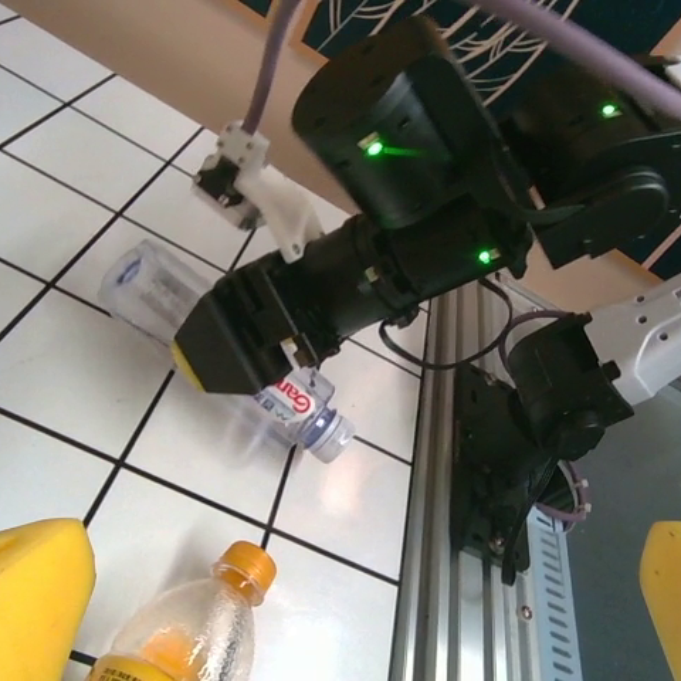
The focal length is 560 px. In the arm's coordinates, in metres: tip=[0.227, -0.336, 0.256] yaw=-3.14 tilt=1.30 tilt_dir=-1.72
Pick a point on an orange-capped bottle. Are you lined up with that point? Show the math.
Orange-capped bottle: at (199, 624)
Where the gripper would land if lowered vertically: below the picture
Error right in the picture ≈ 0.024 m
Error up in the picture ≈ 0.051 m
Picture right, in the arm's axes = (cos(yaw), sin(yaw)) = (cos(-3.14), sin(-3.14)) = (-1.000, -0.002)
Picture up, in the arm's axes = (-sin(yaw), cos(yaw)) = (0.002, -1.000)
Move = error right × picture right + error up × picture up = 0.024 × (-1.000, -0.002) + 0.051 × (0.002, -1.000) = (-0.024, -0.051) m
Target = tip + move = (0.227, -0.336) + (-0.024, -0.051) = (0.203, -0.387) m
Length of the move = √((-0.024)² + (-0.051)²) = 0.056 m
Lined up (within 0.02 m)? 0.056 ≥ 0.02, so no
